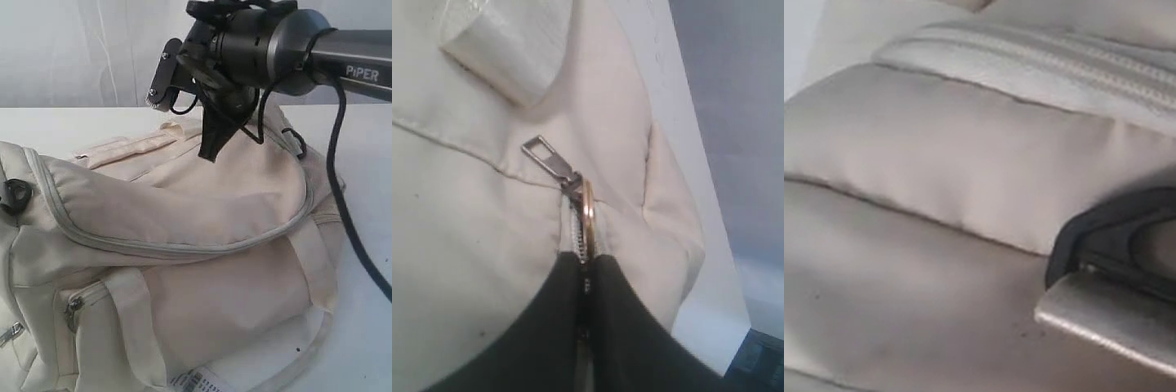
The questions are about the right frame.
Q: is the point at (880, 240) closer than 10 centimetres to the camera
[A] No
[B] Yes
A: [A] No
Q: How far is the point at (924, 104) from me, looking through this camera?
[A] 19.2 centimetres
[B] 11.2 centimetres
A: [A] 19.2 centimetres
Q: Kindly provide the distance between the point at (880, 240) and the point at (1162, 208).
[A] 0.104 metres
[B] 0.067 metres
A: [B] 0.067 metres
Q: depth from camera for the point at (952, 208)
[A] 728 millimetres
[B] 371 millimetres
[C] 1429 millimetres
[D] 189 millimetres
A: [D] 189 millimetres
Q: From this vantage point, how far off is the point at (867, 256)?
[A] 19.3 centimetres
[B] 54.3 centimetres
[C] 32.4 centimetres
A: [A] 19.3 centimetres
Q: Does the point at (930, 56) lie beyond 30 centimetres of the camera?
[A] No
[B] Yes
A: [A] No
